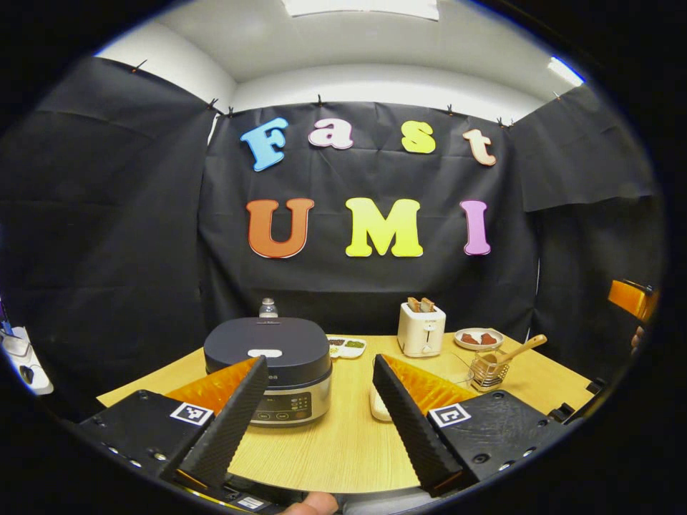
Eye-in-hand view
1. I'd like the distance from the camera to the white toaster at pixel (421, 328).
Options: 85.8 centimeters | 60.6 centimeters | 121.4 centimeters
60.6 centimeters
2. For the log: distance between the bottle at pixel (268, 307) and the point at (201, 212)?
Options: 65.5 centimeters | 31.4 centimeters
65.5 centimeters
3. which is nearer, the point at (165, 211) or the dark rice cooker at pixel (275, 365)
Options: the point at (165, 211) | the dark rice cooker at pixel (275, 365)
the dark rice cooker at pixel (275, 365)
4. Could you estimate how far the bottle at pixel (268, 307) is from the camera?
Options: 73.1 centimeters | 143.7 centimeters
73.1 centimeters
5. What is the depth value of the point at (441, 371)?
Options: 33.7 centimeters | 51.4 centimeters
51.4 centimeters
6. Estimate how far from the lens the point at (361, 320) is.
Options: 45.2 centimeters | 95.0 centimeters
95.0 centimeters
